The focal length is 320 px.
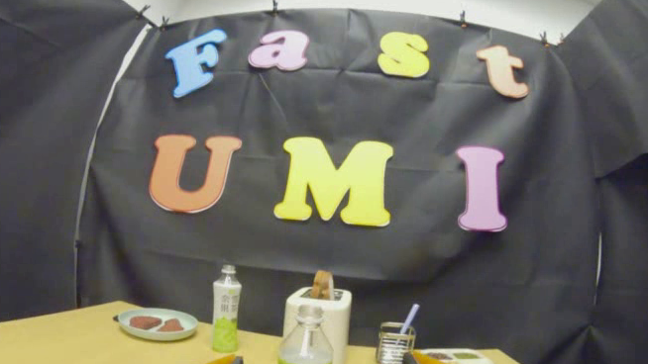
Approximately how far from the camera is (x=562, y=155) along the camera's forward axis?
0.810 meters

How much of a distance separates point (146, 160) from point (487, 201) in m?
1.106

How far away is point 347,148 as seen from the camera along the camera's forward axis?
0.952 meters

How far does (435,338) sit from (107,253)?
1.102 metres

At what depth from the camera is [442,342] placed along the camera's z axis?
737 mm

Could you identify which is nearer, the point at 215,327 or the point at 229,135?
the point at 215,327

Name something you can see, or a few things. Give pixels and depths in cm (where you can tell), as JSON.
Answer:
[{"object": "flat white tray", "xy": [457, 358], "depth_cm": 55.9}, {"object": "light wooden counter", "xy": [21, 363]}, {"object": "white-and-green label", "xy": [226, 310], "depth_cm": 58.9}]

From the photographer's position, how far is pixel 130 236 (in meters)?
0.889

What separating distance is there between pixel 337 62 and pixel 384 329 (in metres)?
0.974

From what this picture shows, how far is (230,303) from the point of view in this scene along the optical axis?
595 millimetres

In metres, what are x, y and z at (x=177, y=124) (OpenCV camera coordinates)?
(-0.509, -0.252, 1.030)

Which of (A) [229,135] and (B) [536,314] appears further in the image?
(A) [229,135]

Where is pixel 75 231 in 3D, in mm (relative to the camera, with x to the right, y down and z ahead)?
(-903, 160, 884)

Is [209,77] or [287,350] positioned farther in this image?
[209,77]

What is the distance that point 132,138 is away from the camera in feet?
3.332

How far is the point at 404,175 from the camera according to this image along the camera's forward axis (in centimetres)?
90.6

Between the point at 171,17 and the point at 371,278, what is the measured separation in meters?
1.722

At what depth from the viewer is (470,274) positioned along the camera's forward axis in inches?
30.88
